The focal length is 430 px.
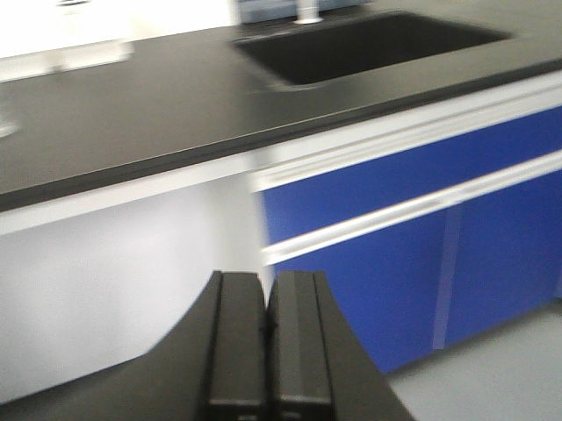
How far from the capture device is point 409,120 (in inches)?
26.24

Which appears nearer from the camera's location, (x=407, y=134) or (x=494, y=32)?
(x=407, y=134)

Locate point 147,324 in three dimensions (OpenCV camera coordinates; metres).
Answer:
(-0.340, 0.372, 1.205)

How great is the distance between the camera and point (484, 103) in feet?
2.301

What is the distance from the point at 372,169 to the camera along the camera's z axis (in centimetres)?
69.6

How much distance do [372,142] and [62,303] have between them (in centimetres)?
87.1

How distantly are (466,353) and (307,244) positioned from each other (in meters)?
0.908

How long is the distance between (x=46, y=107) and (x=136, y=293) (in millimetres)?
540

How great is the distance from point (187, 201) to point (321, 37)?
1.700ft

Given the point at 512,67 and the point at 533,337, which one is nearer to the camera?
the point at 512,67

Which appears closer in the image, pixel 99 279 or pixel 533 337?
pixel 99 279

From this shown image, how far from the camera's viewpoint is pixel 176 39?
45.52 inches

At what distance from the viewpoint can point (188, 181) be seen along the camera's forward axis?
0.587 meters

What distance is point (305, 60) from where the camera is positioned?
1124 millimetres

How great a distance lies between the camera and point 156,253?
3.455ft

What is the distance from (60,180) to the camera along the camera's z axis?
52.9 cm

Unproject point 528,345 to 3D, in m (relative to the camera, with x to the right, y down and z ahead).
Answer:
(0.783, 0.471, 1.328)

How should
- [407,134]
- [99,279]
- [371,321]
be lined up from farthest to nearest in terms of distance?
[99,279] → [371,321] → [407,134]

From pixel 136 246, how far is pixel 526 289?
3.166 feet

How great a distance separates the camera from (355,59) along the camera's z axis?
116.0 cm

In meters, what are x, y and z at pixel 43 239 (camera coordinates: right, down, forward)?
(-0.475, 0.101, 0.913)

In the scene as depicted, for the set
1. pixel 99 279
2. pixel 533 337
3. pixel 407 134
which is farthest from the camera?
pixel 533 337

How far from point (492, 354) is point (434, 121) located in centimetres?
96.0
